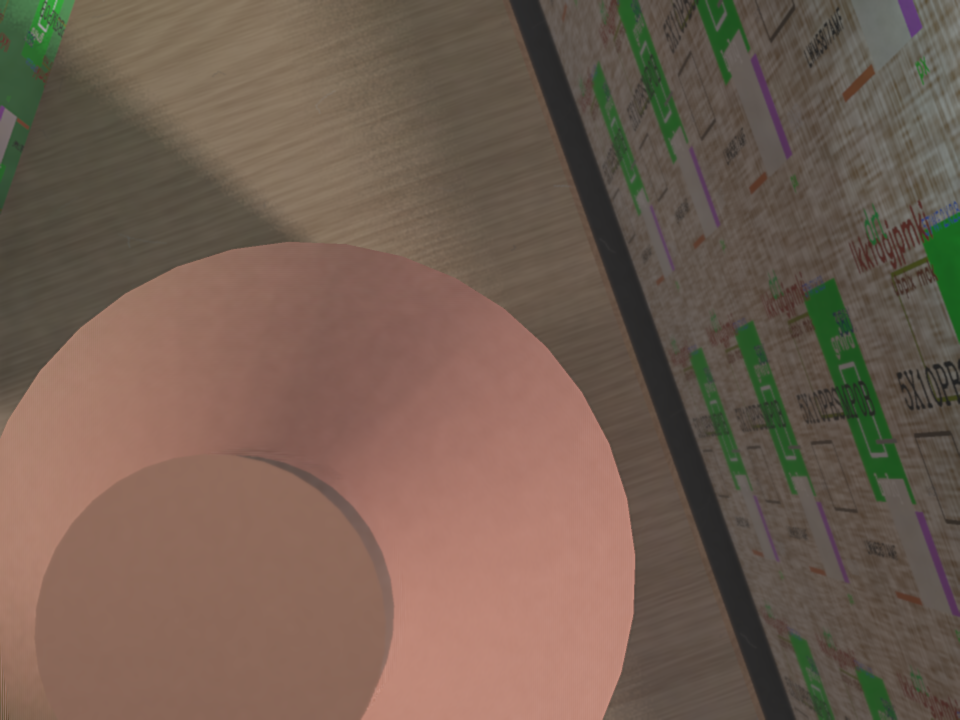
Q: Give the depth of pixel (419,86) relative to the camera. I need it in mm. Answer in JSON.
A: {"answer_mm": 462}
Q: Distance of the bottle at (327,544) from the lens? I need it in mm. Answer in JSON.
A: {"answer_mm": 144}
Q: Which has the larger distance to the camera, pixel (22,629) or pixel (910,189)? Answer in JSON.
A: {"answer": "pixel (910,189)"}
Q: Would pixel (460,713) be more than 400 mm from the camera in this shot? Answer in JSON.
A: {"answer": false}
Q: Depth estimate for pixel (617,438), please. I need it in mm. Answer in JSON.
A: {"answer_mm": 456}
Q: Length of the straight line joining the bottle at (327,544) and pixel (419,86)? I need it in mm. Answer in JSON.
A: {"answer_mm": 330}
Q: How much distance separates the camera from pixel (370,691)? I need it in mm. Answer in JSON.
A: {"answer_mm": 144}
